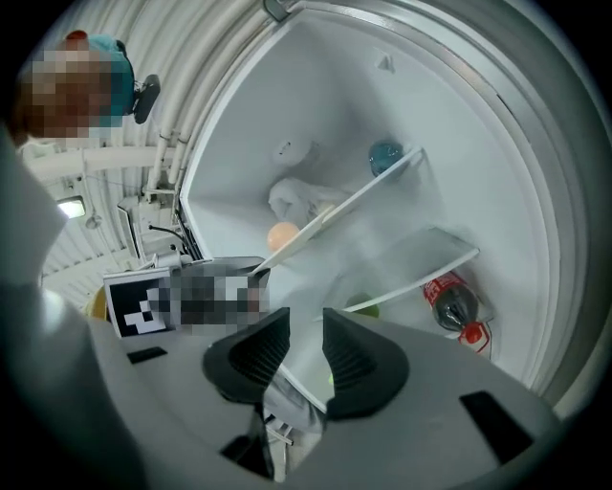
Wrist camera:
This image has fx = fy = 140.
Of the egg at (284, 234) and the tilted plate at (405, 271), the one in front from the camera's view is the egg.
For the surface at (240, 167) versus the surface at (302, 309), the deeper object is the surface at (302, 309).
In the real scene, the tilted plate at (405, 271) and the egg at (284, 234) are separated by 48.7 cm, point to point.
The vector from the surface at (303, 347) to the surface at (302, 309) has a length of 9.8 cm.
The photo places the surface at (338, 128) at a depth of 34.1 cm.
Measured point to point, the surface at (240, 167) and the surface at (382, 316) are 66.2 cm apart.
